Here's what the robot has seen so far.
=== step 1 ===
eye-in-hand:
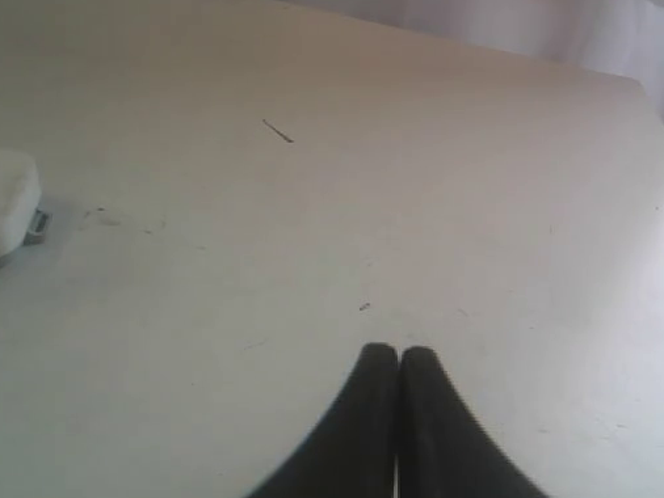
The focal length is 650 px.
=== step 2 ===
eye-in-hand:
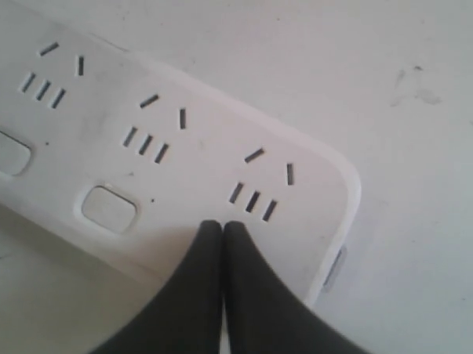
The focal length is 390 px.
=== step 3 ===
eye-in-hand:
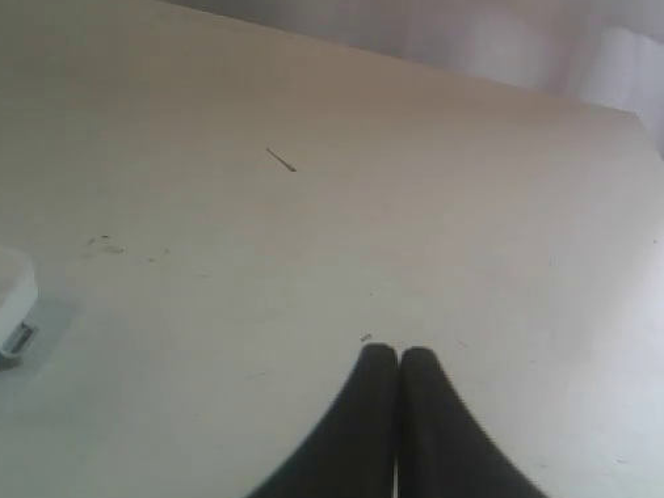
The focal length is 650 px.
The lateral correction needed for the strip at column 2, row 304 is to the left.
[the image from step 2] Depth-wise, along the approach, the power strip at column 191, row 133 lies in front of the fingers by 0.024 meters.
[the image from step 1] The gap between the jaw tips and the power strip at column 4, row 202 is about 0.273 meters.
